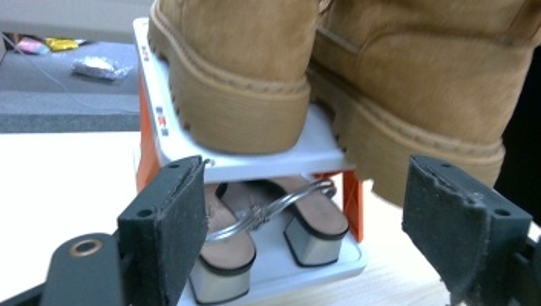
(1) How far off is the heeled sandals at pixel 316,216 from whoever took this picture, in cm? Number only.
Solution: 34.1
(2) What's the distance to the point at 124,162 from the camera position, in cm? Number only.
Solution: 42.6
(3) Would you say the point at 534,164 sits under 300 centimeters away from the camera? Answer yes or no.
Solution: Yes
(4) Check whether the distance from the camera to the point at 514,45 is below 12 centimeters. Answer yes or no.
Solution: No
